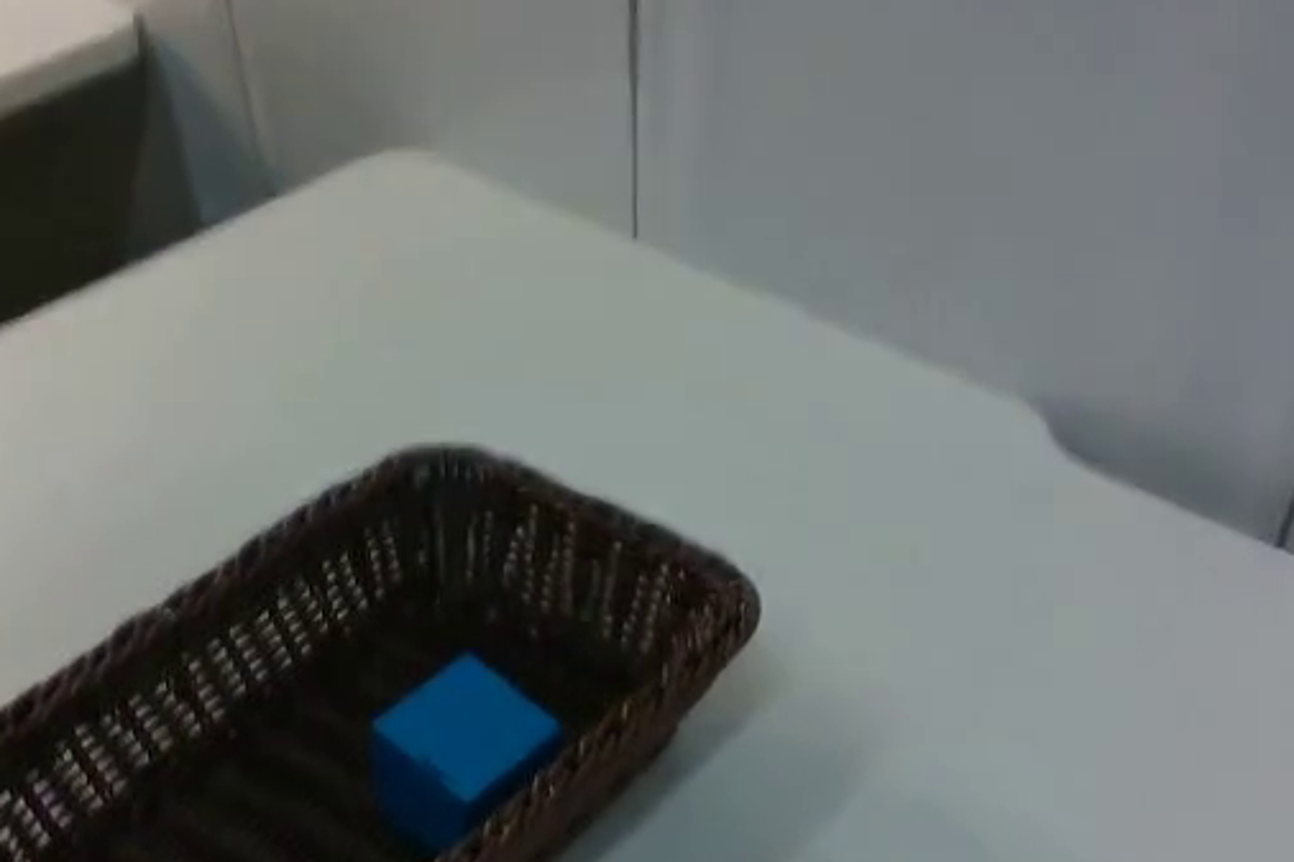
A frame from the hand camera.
> Lit by the same flash from equal distance, which of the big blue block located at x=456, y=745 or the basket located at x=159, y=837 would block more of the light?
the basket
> If someone wrote a minus sign in front of their answer for the length of the basket located at x=159, y=837 minus the length of the big blue block located at x=456, y=745, did they err?
yes
